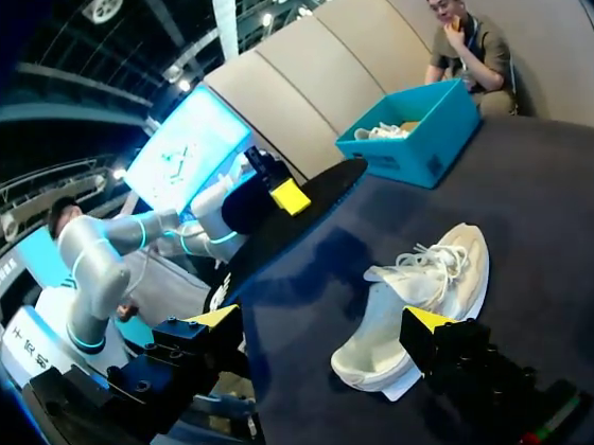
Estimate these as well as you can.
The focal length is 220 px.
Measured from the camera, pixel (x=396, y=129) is 53.1 cm away.
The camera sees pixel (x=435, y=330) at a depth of 6.8 cm.
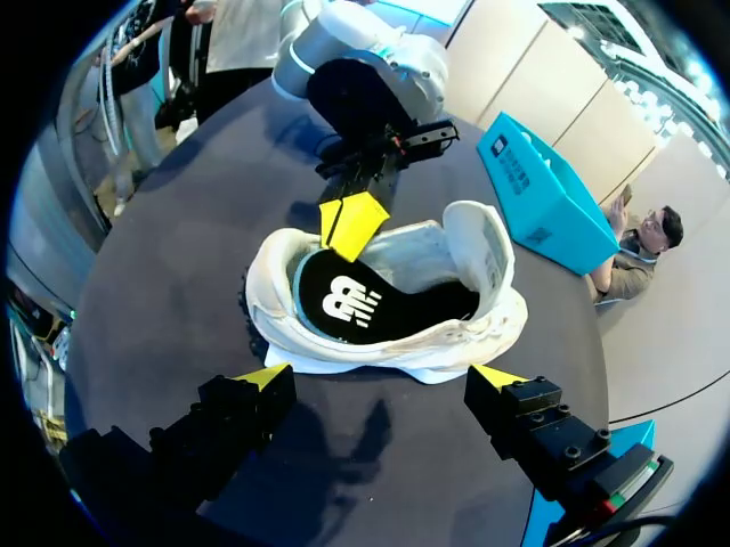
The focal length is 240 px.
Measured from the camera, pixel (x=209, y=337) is 17.7 cm away.
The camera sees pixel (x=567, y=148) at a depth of 158.7 cm.
